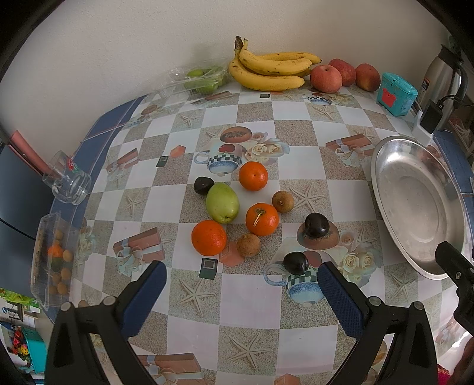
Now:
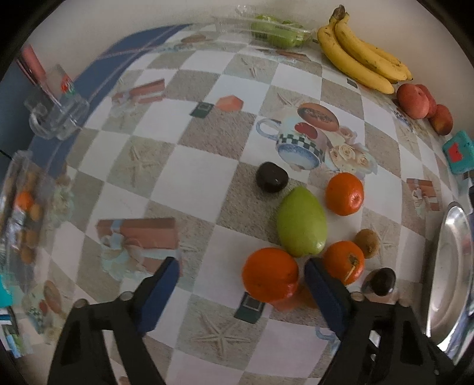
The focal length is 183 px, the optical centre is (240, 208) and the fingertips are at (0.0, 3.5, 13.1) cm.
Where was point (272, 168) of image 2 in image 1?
[201, 179]
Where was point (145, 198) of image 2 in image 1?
[139, 222]
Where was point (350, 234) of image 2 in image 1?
[270, 201]
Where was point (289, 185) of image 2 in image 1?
[214, 185]
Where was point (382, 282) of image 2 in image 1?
[309, 226]
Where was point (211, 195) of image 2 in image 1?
[174, 207]
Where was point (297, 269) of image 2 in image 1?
[222, 229]
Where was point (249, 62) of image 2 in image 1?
[186, 117]
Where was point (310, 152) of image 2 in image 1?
[230, 161]
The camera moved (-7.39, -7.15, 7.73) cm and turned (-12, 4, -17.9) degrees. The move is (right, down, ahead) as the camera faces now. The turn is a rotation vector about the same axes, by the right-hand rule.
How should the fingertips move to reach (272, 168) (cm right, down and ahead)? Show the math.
Match in image 1: (201, 179)
Lens distortion: small
Without the rotation = (201, 179) rotated by (12, -4, 17.9) degrees = (203, 124)
Disparity in x = 203 − 272 = -69 px
Pixels from centre = 203 − 240 = -37 px
Depth = (focal length × move right − pixels from centre × move ahead) ÷ disparity = (183 × (-7.39) − (-37) × 7.73) ÷ (-69) = (-1352.37 − (-286.01)) ÷ (-69) = -1066.36 ÷ (-69) = 15.5 cm
Right of the camera ≈ 2.8 cm
Down from the camera ≈ -3.5 cm
From the fingertips = (right, down, depth) − fingertips = (2.8, -3.5, 15.5) − (0.0, 3.5, 13.1) = (2.8, -7.0, 2.4) cm
Between the fingers? no
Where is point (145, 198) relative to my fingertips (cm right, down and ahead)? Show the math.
Match in image 1: (139, 222)
Lens distortion: too large to triangulate
Depth ≈ 15.6 cm
Right of the camera ≈ -8.9 cm
Down from the camera ≈ -0.9 cm
From the fingertips = (right, down, depth) − fingertips = (-8.9, -0.9, 15.6) − (0.0, 3.5, 13.1) = (-8.9, -4.4, 2.5) cm
Between the fingers? no
